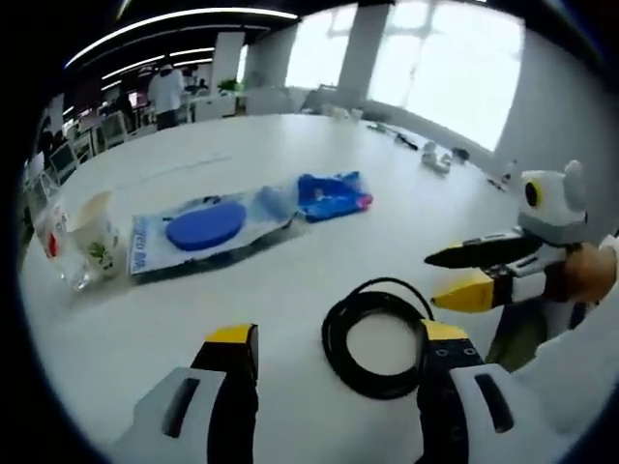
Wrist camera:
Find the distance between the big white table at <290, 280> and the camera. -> 20.0 centimetres
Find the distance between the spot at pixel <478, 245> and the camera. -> 16.2 centimetres
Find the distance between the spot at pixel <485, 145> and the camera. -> 142.5 centimetres
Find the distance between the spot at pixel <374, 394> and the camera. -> 12.3 centimetres
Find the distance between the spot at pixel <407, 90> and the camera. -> 183.2 centimetres
